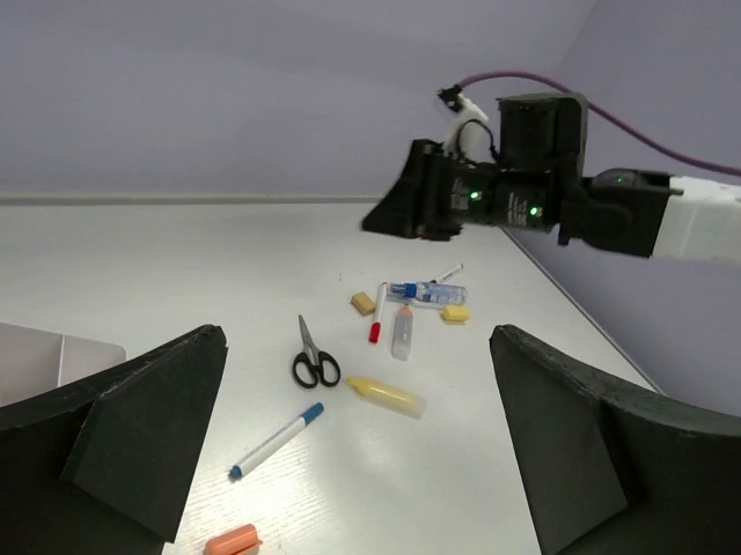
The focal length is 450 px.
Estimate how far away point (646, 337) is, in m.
0.812
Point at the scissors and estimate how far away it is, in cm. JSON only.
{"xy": [315, 359], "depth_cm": 55.6}
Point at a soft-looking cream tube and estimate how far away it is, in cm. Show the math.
Location: (397, 399)
Opposite edges: (347, 381), (424, 409)
Apparent size = sqrt((424 - 347)**2 + (409 - 381)**2) = 82 px
Real size ~ 10.1 cm
Distance from the camera = focal length * real size / apparent size = 450 * 10.1 / 82 = 55.4 cm
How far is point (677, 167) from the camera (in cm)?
73.4
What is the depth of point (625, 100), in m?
0.800
